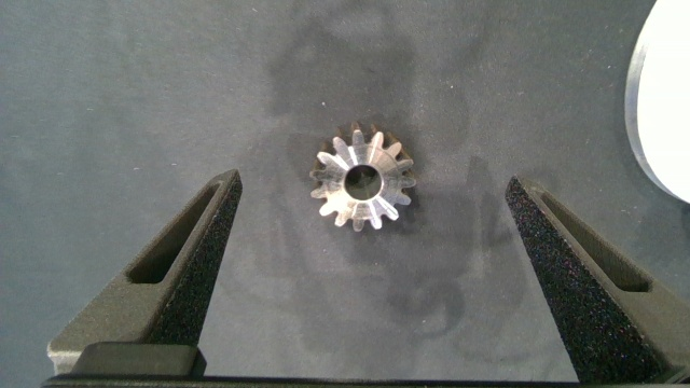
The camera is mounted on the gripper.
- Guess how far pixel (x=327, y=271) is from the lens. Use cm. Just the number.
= 18.5
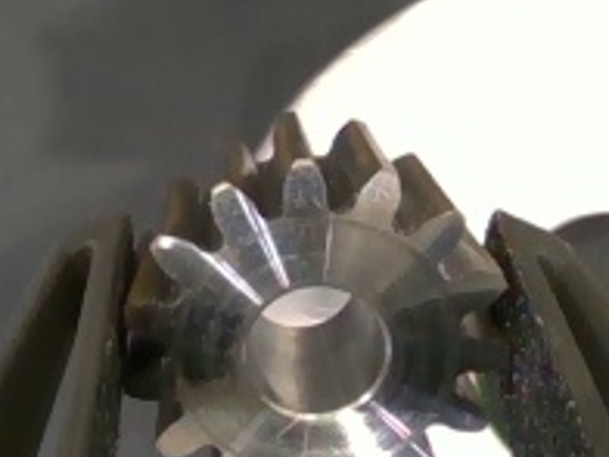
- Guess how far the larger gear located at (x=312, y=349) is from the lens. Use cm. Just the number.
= 11.2
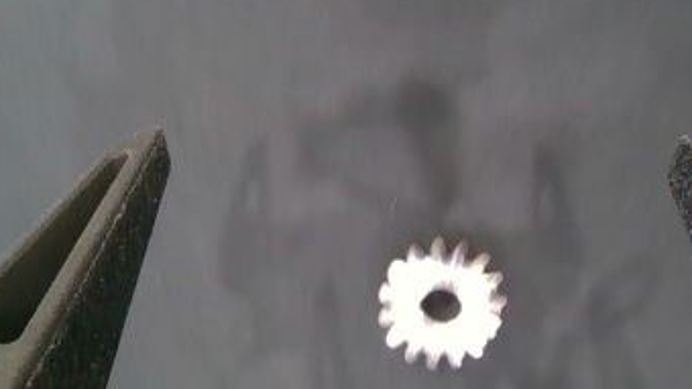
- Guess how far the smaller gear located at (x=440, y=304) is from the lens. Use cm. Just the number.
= 23.7
